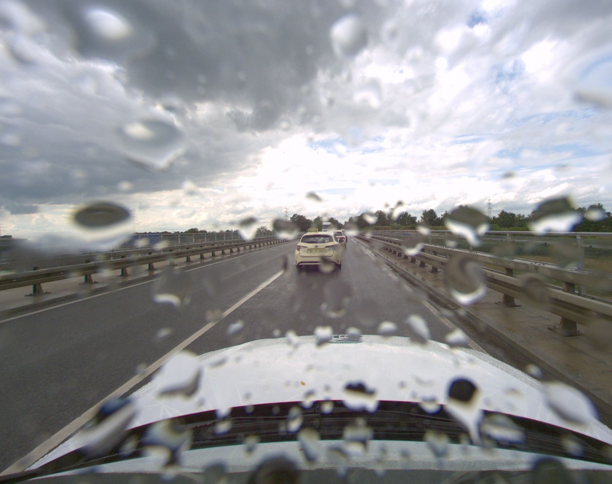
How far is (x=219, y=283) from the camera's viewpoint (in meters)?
8.61

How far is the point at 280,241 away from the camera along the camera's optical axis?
3413 centimetres

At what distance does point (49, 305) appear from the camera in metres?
6.78

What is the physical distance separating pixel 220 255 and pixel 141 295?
1036 centimetres

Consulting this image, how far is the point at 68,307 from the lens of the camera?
662 centimetres

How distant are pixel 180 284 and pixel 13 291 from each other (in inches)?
149

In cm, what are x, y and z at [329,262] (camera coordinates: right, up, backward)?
(89, -71, -1013)

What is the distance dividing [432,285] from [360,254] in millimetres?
10068

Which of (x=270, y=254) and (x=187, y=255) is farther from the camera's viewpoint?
(x=270, y=254)

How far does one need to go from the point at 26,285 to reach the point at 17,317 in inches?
59.2

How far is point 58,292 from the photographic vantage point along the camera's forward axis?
7.76 metres

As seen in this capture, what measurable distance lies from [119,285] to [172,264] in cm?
407

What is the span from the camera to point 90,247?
4623cm

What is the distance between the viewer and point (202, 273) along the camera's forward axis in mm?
10930

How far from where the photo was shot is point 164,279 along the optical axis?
31.5 feet

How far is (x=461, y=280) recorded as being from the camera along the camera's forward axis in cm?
702

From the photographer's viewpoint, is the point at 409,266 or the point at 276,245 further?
the point at 276,245

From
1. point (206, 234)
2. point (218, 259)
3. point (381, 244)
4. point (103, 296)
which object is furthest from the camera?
point (206, 234)

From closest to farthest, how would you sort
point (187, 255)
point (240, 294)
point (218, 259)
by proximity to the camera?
point (240, 294) < point (187, 255) < point (218, 259)

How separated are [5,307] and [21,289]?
219 cm

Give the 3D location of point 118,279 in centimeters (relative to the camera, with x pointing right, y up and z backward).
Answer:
(-566, -112, -945)

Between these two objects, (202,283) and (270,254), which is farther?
(270,254)

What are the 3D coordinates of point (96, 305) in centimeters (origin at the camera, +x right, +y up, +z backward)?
(-436, -129, -658)
